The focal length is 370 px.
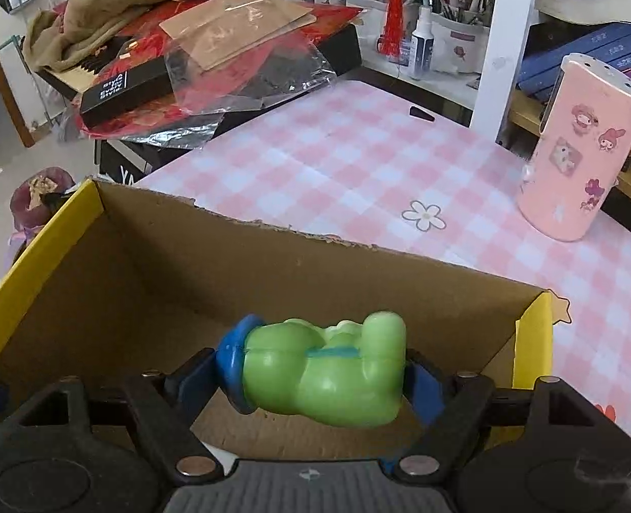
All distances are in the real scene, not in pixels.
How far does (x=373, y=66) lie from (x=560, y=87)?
1.231ft

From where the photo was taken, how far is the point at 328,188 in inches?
14.28

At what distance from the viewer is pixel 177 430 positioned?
6.5 centimetres

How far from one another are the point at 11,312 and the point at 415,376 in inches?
7.47

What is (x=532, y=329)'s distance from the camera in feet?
0.45

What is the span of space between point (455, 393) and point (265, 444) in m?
0.16

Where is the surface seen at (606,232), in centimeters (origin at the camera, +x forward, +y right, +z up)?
(33.2, 32.6, 2.9)

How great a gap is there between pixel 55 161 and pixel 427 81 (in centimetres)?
208.1

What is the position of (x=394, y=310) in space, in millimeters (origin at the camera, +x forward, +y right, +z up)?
(181, 39, -26)

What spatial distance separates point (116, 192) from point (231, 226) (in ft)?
0.25

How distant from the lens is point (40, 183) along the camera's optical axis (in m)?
1.14

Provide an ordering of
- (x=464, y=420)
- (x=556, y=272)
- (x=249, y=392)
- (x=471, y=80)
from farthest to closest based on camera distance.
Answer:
1. (x=471, y=80)
2. (x=556, y=272)
3. (x=249, y=392)
4. (x=464, y=420)

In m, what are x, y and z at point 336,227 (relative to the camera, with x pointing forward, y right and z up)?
(0.330, 0.019, 0.025)

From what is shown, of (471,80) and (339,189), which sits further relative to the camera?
(471,80)

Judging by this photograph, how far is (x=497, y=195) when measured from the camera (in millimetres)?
361

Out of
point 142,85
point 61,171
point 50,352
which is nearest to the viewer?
point 50,352

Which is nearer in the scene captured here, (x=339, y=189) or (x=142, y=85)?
(x=339, y=189)

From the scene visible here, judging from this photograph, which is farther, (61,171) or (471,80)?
(61,171)

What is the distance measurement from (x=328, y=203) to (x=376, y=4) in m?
0.45

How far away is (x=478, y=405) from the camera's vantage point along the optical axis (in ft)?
0.25

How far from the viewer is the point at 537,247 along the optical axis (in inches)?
12.47

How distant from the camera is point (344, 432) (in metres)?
0.22

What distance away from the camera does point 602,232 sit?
332 millimetres
